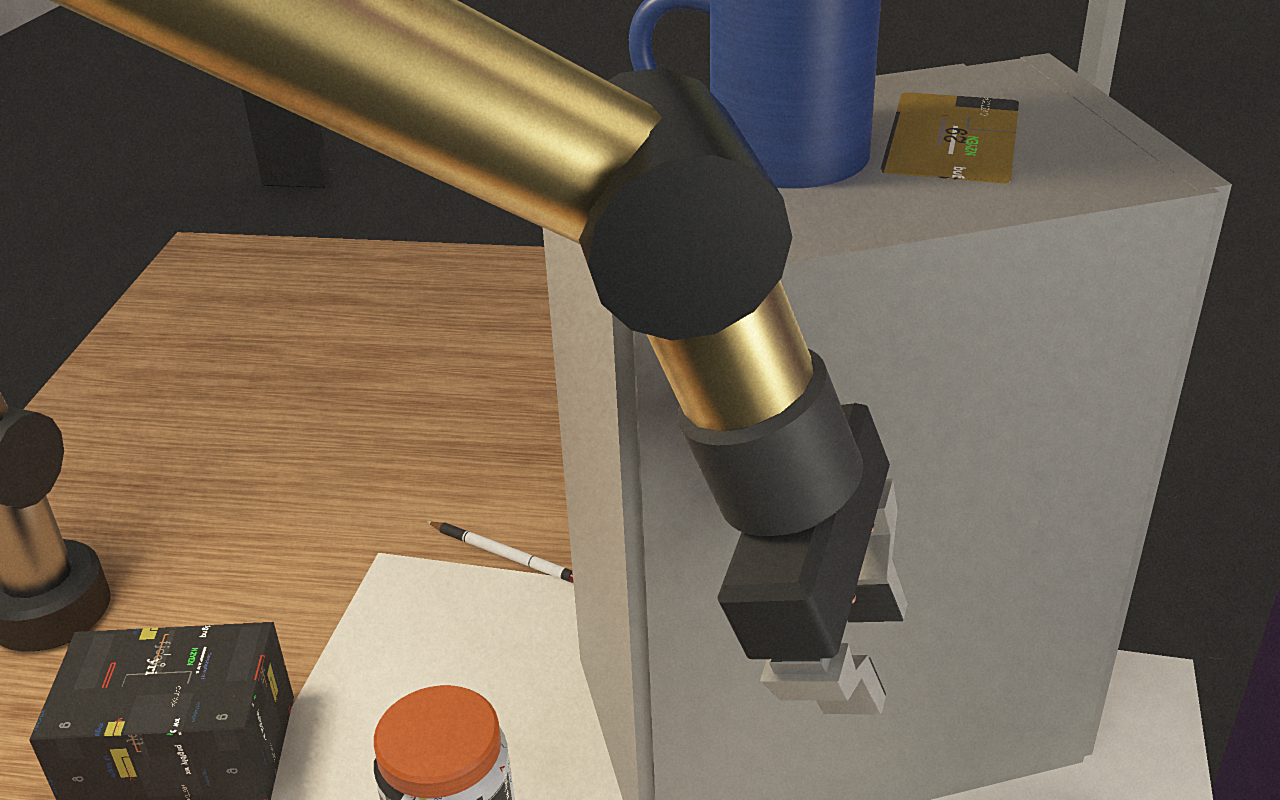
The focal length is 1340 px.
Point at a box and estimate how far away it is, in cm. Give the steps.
Location: (166, 714)
Edges: (42, 710), (290, 710)
Span in pixels = 290 - 42 = 248 px
Physical span: about 13.3 cm
Distance = focal length * physical span / span in pixels = 1340 * 13.3 / 248 = 71.9 cm
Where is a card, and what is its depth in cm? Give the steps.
Location: (952, 138)
Edges: (891, 131), (1014, 142)
Span in pixels = sqrt((1014 - 891)^2 + (142 - 131)^2) = 123 px
Physical span: about 5.4 cm
Distance = focal length * physical span / span in pixels = 1340 * 5.4 / 123 = 58.8 cm
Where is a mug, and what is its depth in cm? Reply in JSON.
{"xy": [787, 79], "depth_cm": 53.4}
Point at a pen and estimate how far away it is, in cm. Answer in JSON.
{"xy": [504, 551], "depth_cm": 90.2}
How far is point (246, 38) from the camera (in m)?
0.314
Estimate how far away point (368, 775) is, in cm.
76.2
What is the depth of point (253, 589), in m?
0.891
